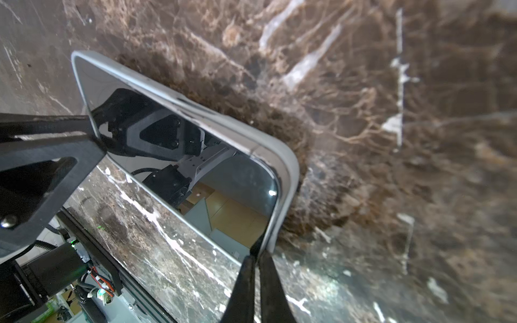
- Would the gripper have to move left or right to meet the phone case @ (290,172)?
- Right.
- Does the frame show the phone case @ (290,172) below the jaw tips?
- No.
